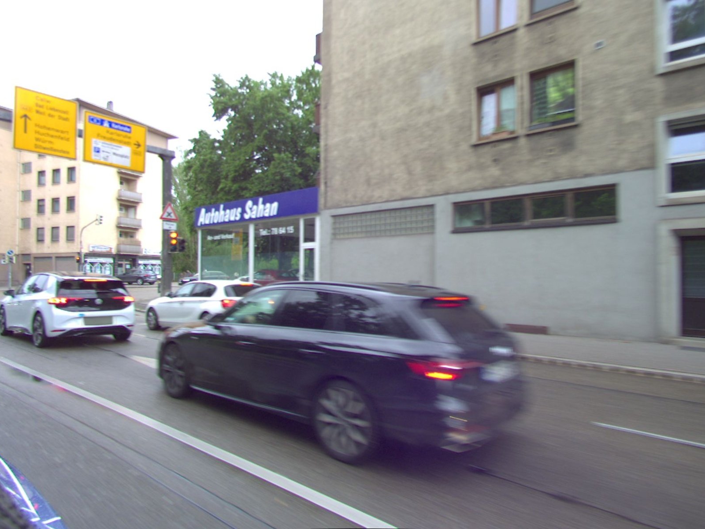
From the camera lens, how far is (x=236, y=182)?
1062 inches

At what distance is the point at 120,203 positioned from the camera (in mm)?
48282

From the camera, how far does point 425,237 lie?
42.7 feet

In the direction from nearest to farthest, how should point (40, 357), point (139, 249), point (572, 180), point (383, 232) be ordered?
point (40, 357), point (572, 180), point (383, 232), point (139, 249)

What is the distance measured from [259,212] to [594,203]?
12079mm

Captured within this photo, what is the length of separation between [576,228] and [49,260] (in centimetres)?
5084

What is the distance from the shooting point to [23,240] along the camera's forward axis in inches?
1850

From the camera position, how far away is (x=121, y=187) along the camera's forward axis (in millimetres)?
49859

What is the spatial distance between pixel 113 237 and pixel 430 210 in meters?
44.1

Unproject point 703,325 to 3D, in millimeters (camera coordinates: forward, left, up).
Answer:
(8979, -7344, -1228)

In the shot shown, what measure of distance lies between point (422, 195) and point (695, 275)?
687 centimetres

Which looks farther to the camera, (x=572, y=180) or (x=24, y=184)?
(x=24, y=184)

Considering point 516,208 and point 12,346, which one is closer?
point 12,346

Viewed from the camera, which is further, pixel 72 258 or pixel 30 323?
pixel 72 258

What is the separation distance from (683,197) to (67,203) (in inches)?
1984

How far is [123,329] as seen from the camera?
9.54m

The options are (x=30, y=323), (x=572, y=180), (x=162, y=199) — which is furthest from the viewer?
(x=162, y=199)

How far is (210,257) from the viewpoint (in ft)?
220

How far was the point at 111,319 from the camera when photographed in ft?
31.0

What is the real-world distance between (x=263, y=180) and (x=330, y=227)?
11997 millimetres

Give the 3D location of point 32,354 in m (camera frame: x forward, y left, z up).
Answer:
(8.40, 5.97, -1.64)

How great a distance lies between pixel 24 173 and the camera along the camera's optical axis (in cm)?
4765

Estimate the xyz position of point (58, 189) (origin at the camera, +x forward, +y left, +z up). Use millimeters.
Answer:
(45101, 29519, 7379)
